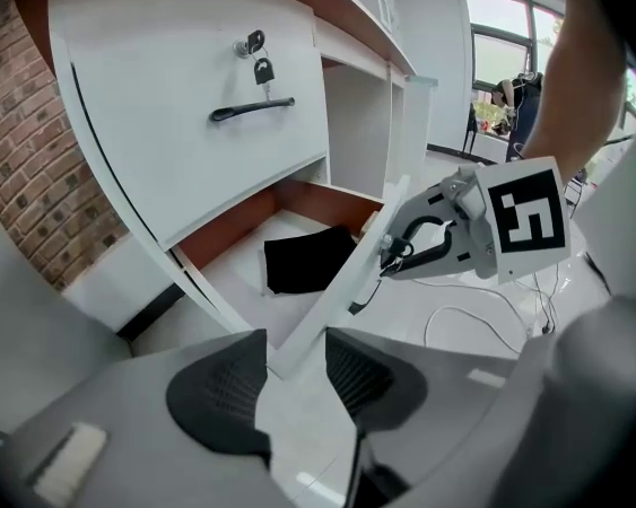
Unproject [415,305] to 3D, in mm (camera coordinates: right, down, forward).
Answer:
(333, 175, 542)

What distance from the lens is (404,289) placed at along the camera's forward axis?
23.13 inches

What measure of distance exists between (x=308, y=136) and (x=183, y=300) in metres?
0.79

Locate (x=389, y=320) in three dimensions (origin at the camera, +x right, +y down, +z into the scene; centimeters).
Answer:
(22.9, 21.0, 51.5)

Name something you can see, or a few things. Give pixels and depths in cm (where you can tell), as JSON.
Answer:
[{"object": "curved black handle", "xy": [252, 110], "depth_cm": 12.5}, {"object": "key", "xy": [252, 44]}]

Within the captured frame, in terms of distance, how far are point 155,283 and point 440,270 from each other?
84.4 centimetres

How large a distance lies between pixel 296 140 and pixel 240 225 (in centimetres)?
21.1

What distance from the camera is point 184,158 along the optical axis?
0.11 metres

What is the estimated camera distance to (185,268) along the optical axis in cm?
17.0

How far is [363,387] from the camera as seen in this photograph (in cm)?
6.7

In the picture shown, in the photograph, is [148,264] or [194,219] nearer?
[194,219]

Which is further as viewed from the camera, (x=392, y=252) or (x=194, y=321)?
(x=194, y=321)

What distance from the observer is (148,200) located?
0.10 metres

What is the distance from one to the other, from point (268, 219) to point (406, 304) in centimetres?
51.6

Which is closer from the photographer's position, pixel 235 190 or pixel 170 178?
pixel 170 178

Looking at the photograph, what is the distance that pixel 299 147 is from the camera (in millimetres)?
223

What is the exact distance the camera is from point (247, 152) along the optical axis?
160mm

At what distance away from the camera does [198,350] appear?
57mm
